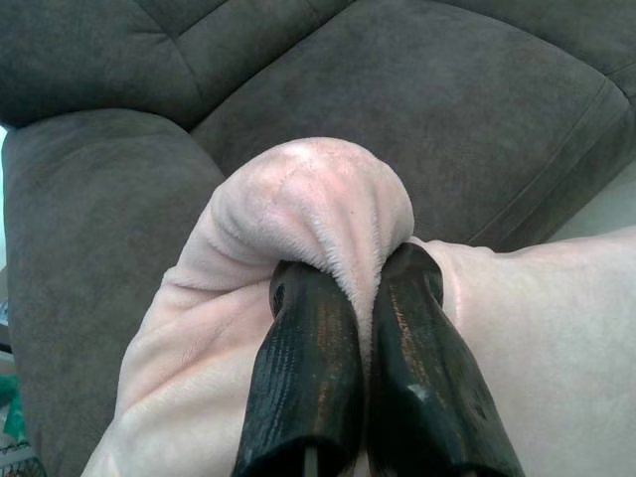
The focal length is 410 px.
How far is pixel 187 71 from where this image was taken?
2.209 feet

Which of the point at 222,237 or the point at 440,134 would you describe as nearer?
the point at 222,237

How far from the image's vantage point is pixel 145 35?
63.2 centimetres

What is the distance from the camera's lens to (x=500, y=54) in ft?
1.790

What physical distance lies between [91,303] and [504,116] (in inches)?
19.74

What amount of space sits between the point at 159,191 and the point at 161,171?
2.02 inches

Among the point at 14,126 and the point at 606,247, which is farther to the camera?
the point at 14,126

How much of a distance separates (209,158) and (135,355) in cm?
53.2

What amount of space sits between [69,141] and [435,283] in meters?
0.646

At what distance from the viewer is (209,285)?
124mm

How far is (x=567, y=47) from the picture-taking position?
55.0 cm

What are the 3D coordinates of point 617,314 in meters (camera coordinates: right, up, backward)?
(0.120, -0.032, -0.161)

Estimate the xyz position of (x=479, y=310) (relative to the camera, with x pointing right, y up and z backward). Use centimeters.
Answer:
(5.0, -2.3, -12.5)

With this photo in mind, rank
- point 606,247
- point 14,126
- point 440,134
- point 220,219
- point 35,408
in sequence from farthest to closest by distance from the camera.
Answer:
point 14,126
point 440,134
point 35,408
point 606,247
point 220,219

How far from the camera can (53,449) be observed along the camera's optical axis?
301 mm

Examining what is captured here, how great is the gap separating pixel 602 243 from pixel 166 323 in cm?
20.3

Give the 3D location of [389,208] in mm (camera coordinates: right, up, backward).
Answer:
(14, 6, -85)

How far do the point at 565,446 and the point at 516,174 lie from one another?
0.404 meters

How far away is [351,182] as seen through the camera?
3.23 inches

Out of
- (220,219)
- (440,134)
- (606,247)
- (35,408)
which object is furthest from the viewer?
(440,134)

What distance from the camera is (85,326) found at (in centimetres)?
33.4

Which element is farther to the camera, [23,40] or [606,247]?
[23,40]

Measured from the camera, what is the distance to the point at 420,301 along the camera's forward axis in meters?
0.065
